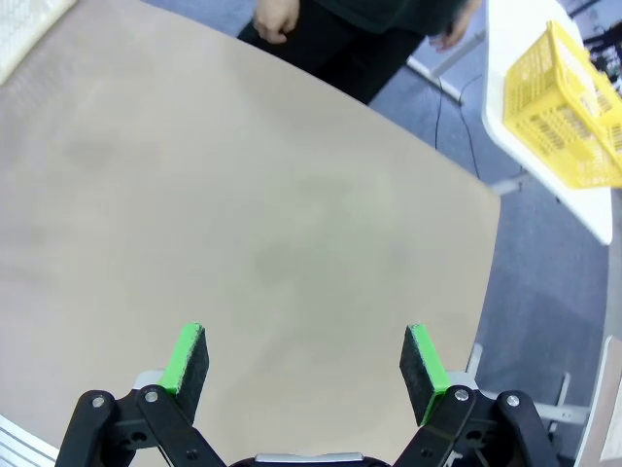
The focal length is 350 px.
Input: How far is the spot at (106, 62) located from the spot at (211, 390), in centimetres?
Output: 45.0cm
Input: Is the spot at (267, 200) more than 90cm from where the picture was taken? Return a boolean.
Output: False
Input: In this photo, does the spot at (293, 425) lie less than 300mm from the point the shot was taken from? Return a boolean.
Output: False
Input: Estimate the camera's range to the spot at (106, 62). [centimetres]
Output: 38.8cm
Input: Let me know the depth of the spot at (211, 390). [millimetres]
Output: 369mm
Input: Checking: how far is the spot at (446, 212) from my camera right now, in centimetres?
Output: 52.5cm
